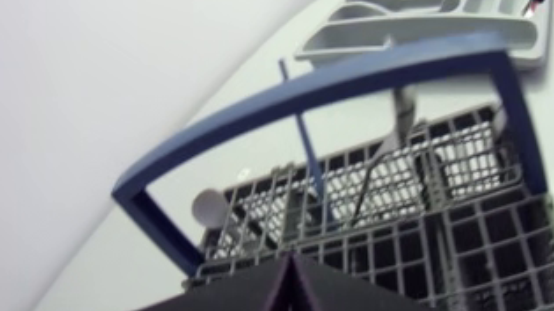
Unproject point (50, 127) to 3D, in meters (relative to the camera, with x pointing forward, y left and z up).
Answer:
(0.601, 0.387, 0.048)

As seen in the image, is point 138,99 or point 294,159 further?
point 138,99

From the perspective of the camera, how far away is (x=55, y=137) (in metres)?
0.609

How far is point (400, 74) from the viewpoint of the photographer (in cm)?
14.0

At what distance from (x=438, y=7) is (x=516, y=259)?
21.11 inches

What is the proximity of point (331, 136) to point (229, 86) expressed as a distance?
13.44 inches

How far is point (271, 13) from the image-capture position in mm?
900

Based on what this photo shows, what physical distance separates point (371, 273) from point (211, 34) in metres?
0.708

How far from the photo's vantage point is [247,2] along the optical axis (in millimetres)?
848

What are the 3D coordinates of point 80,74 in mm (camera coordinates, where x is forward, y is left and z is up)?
(628, 345, 141)

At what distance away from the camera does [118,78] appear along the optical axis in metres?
0.678

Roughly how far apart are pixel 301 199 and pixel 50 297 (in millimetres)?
558

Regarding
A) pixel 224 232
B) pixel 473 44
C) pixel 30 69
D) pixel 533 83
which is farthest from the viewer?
pixel 30 69

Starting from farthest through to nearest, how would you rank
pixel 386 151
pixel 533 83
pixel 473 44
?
pixel 533 83 → pixel 386 151 → pixel 473 44

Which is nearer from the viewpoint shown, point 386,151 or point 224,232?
point 386,151

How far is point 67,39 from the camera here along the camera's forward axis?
0.603 m

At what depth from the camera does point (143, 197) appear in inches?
8.65

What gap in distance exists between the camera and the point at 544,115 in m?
0.338

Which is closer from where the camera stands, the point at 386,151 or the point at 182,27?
the point at 386,151

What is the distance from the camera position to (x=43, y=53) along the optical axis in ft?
1.894

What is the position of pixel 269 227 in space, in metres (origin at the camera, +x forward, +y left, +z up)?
(0.265, 0.005, -0.048)

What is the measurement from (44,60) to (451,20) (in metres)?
0.633

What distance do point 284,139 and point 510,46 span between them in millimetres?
332
